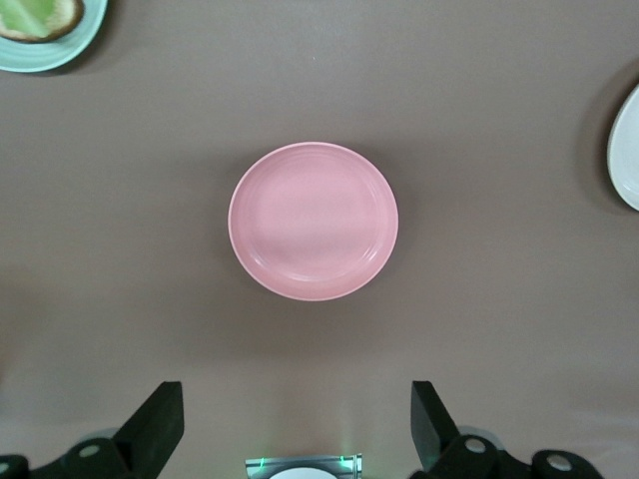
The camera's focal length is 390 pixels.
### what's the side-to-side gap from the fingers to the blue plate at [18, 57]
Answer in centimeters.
I'd say 29.2 centimeters to the left.

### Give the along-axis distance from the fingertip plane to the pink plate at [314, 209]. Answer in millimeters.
313 millimeters or so.

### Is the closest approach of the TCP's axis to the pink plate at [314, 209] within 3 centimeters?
no

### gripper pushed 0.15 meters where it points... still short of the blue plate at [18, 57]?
yes

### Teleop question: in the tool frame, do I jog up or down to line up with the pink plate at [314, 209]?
Shift up.

